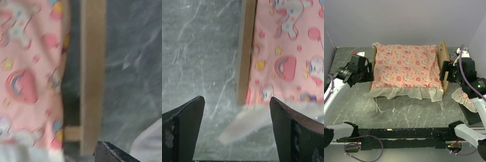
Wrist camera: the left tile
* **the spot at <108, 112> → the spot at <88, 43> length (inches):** 9.7
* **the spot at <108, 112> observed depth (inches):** 17.0
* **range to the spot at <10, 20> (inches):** 11.6
